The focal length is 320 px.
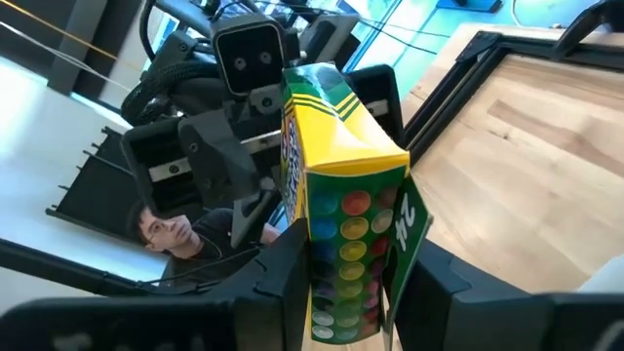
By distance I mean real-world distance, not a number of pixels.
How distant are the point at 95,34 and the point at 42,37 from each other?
0.378 meters

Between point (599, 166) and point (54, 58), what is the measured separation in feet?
11.749

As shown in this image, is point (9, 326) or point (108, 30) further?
point (108, 30)

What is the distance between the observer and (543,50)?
41.8 centimetres

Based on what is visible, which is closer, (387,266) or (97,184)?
(387,266)

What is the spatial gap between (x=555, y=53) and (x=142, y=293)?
75.5 centimetres

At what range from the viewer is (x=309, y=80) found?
0.129m

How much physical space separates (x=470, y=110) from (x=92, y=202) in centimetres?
285.2

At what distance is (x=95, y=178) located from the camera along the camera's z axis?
2.452 m

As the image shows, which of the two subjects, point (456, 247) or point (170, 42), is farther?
point (456, 247)

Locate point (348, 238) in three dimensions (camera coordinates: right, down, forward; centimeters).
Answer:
(0.8, 1.7, 8.5)

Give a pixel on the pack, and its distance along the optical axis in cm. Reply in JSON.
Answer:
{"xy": [347, 167], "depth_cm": 7.7}

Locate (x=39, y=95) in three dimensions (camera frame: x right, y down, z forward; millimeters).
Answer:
(-2419, -712, 2726)

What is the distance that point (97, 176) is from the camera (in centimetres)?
245.4

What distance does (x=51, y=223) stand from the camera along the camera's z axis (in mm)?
2441

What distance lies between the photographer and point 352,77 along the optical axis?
22.2 centimetres

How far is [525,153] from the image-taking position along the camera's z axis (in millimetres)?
389

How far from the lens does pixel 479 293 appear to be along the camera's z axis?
0.058 meters
